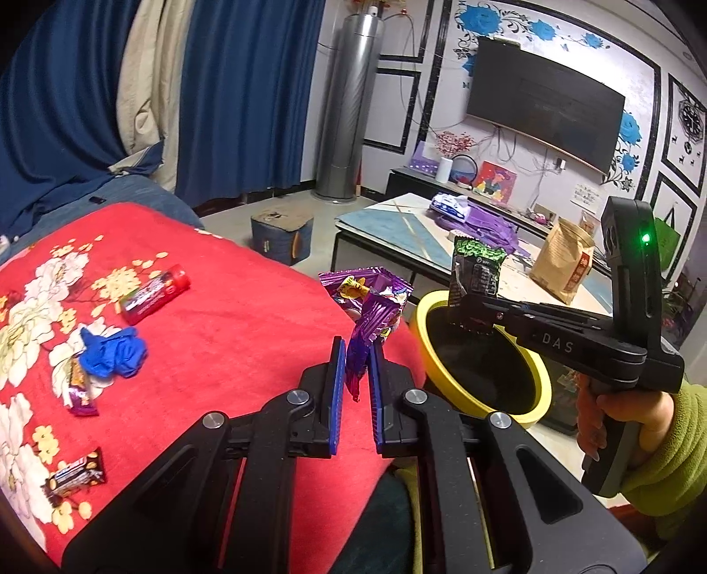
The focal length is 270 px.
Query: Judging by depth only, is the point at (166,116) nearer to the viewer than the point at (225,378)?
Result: No
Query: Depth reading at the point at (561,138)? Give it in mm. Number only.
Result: 1335
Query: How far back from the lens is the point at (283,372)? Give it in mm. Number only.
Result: 221
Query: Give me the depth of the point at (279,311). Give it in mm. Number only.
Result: 286
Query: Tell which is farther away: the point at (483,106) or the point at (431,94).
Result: point at (431,94)
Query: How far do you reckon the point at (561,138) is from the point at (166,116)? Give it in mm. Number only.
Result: 2583
